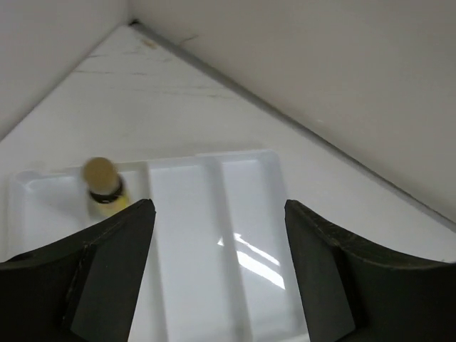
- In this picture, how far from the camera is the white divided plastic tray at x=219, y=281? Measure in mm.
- 390 mm.
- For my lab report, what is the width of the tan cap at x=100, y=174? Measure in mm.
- 30 mm.
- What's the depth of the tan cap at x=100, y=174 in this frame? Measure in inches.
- 9.8 in.
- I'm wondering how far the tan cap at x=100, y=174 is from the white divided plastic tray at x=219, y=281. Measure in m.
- 0.228 m.
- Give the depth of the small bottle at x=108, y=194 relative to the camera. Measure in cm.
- 27.4 cm.
